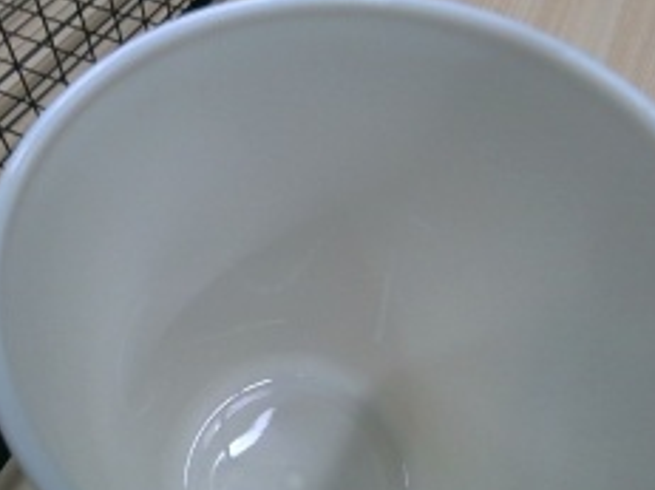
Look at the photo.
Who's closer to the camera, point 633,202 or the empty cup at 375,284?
point 633,202
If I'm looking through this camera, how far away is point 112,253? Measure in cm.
7.4
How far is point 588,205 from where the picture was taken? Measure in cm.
8.0
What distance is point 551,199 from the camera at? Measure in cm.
8.4
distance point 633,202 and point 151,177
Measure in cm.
5.8
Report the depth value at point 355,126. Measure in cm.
9.2
